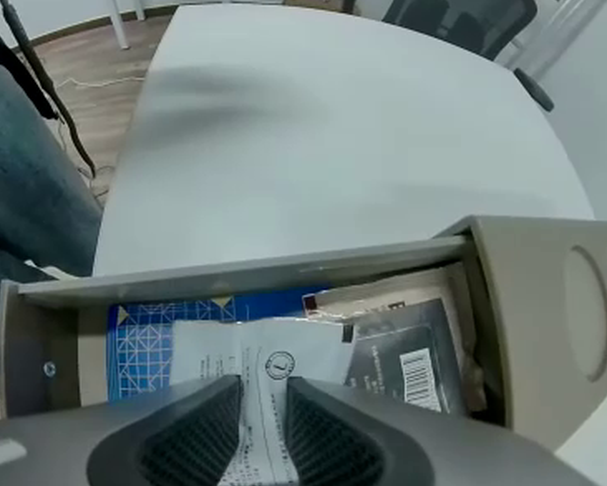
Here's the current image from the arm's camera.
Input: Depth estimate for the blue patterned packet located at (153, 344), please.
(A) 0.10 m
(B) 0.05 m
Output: A
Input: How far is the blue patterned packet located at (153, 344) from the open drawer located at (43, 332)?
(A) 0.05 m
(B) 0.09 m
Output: A
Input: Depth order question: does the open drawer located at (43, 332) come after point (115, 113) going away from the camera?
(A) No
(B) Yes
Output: A
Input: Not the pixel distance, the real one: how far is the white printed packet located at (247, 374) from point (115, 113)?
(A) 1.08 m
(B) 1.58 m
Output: B
